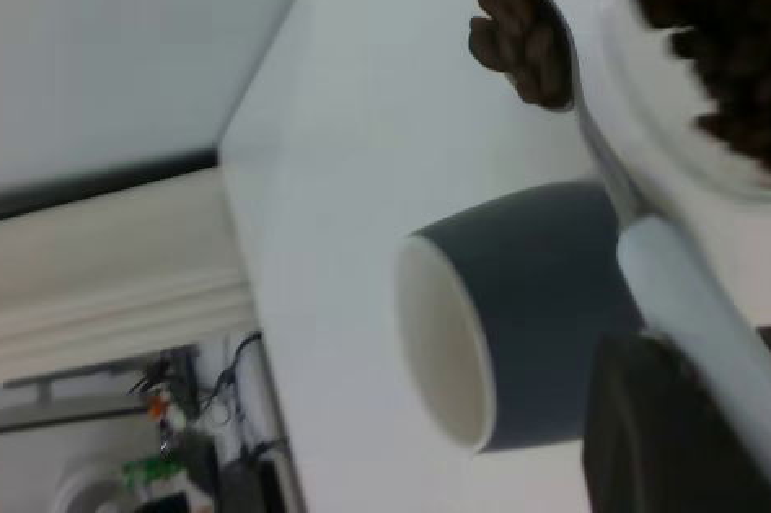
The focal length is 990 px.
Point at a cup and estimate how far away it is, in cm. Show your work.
Pixel: (509, 285)
Opposite edges: (489, 202), (549, 442)
Span in the image = √((549 - 489)² + (442 - 202)²) = 247 px
Physical span ≈ 8.3 cm
Distance = focal length · physical span / span in the image = 990 · 8.3 / 247 = 33.3 cm
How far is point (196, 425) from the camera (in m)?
1.990
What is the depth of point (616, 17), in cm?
23.7
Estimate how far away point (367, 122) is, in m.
0.606
